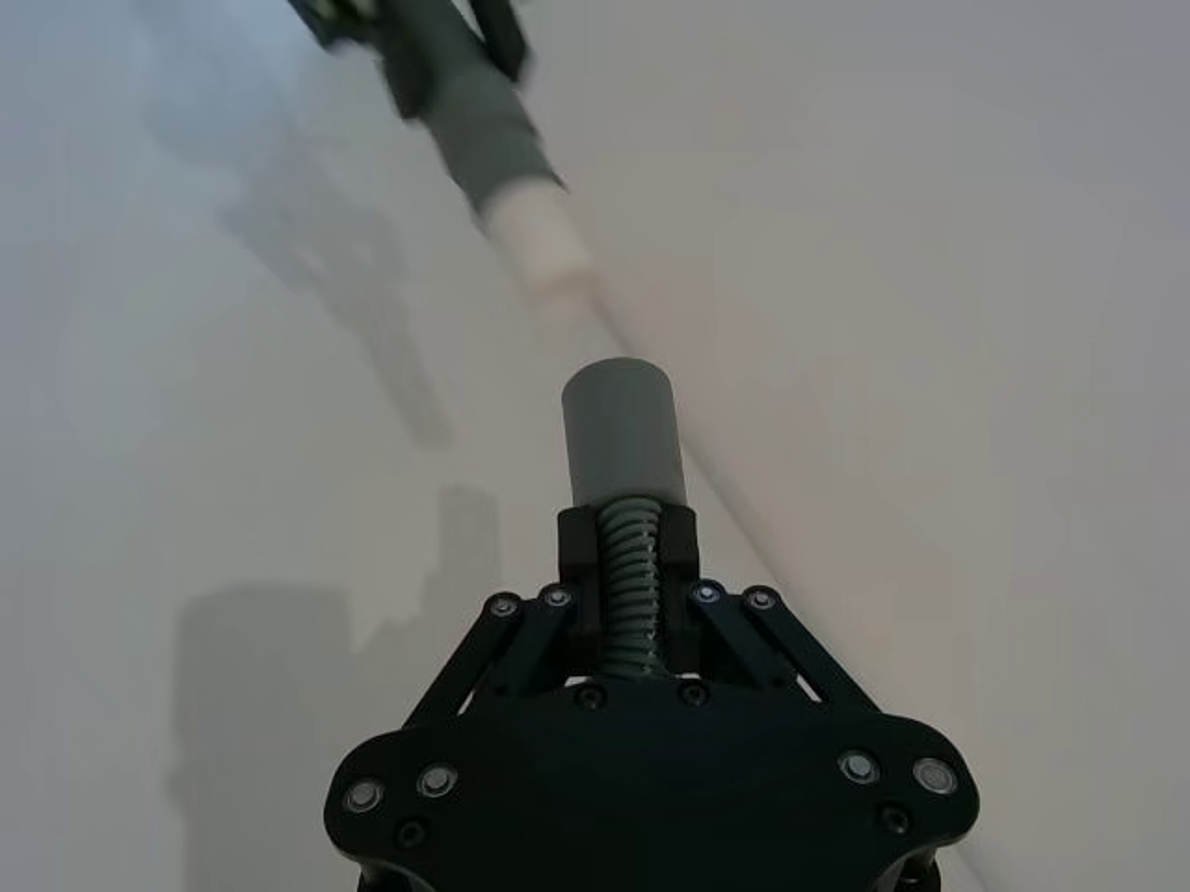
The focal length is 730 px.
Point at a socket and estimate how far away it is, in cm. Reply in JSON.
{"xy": [620, 426], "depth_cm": 16.5}
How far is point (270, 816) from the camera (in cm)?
22.0
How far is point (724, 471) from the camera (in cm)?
45.4
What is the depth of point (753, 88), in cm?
44.1
